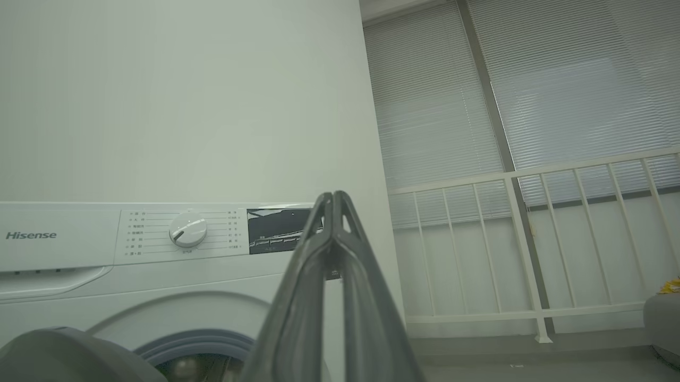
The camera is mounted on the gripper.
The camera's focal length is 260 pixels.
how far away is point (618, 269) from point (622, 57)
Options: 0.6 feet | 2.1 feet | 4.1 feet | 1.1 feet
4.1 feet

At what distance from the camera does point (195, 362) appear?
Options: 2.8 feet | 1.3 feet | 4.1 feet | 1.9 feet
1.3 feet

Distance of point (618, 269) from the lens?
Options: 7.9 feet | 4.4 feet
4.4 feet

